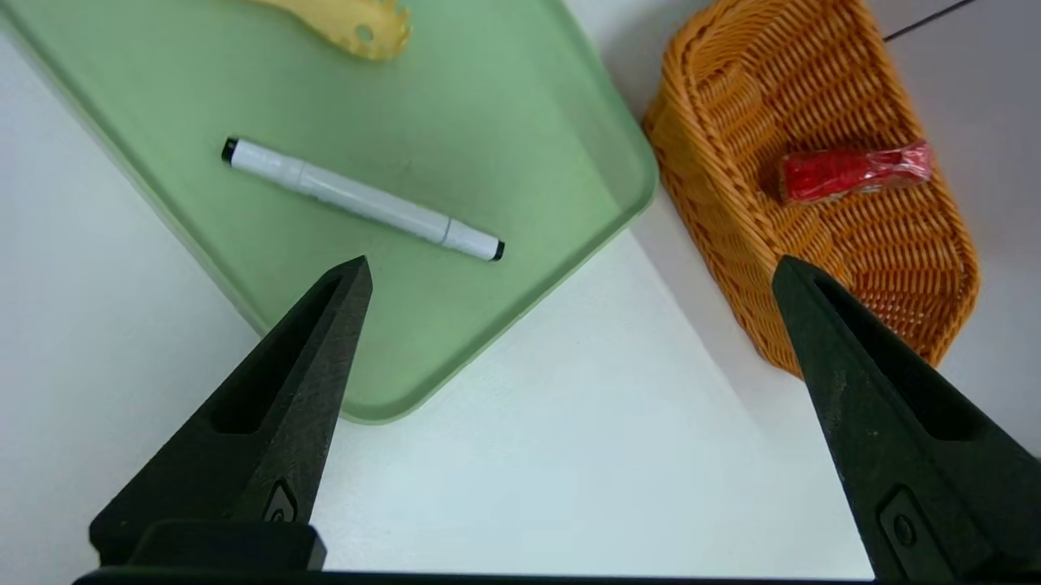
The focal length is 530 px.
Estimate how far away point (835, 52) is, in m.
0.381
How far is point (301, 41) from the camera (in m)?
0.283
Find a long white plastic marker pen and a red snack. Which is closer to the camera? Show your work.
Long white plastic marker pen: pixel (283, 169), depth ≈ 26.2 cm
Red snack: pixel (829, 173), depth ≈ 36.9 cm
Compare the depths: 26.2 < 36.9
Closer to the camera: long white plastic marker pen
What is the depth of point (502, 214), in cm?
32.8
